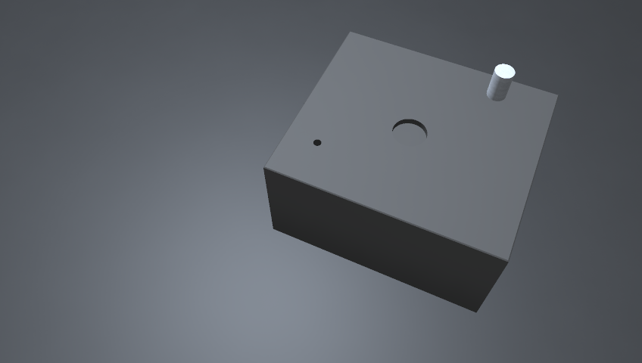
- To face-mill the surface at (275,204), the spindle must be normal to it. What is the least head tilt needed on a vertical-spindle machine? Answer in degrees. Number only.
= 90
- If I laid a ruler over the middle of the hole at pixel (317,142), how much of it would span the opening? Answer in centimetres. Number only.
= 0.4
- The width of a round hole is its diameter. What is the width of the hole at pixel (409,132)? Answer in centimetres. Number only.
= 1.7
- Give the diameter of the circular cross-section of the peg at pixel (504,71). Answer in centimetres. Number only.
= 1.0
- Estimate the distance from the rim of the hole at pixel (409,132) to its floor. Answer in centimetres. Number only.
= 0.3
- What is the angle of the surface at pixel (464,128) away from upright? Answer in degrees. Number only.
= 90
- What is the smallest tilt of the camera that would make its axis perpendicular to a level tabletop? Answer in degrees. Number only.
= 34
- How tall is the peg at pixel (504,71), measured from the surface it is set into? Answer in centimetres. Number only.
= 1.7
